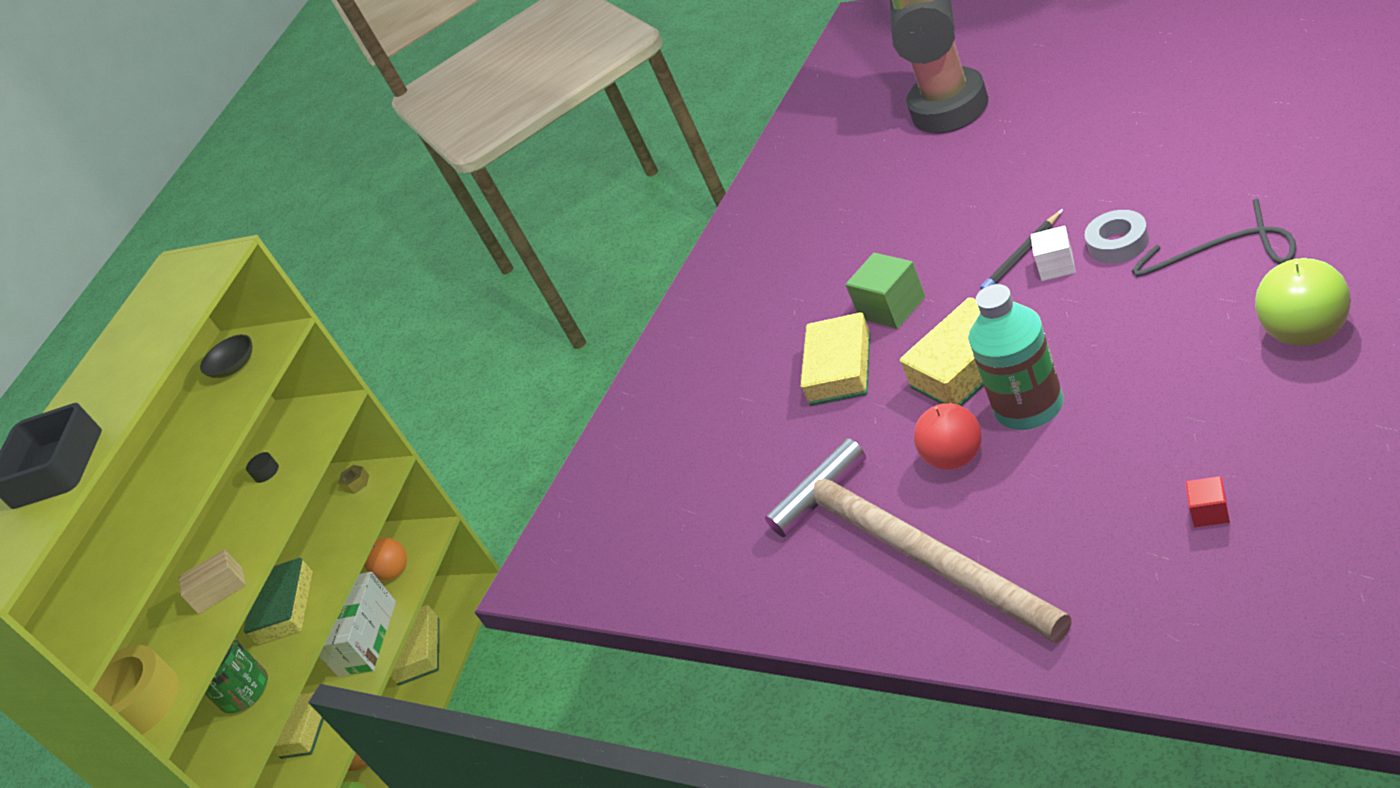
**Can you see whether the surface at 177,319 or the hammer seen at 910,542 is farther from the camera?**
the surface at 177,319

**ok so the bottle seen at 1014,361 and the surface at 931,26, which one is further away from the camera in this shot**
the surface at 931,26

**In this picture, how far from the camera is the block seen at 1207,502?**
about 1.16 m

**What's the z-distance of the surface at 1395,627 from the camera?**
about 1.06 m

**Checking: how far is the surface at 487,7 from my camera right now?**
about 4.15 m

